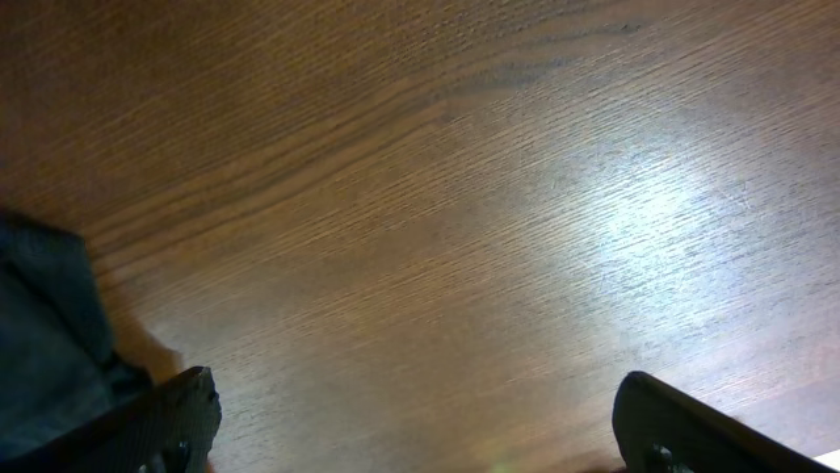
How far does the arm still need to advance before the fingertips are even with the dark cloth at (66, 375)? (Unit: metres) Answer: About 0.13 m
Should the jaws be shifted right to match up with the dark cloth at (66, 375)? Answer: No
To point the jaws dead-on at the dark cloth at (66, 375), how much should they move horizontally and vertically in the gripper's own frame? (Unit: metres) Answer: 0.22 m left, 0.12 m down
